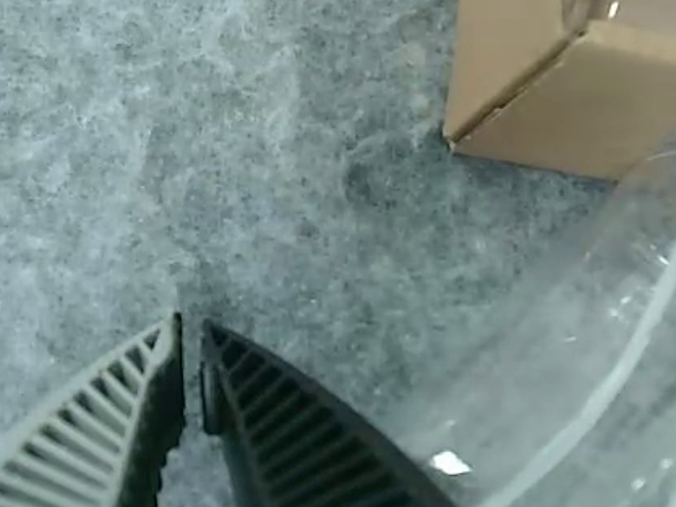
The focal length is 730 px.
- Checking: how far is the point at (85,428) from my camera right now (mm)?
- 104 millimetres
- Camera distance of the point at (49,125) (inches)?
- 6.9 inches
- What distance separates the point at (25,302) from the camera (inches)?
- 6.5 inches
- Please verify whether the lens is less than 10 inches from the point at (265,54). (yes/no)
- yes
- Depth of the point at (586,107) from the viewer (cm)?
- 16.6 centimetres
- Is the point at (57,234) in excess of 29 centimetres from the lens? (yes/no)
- no
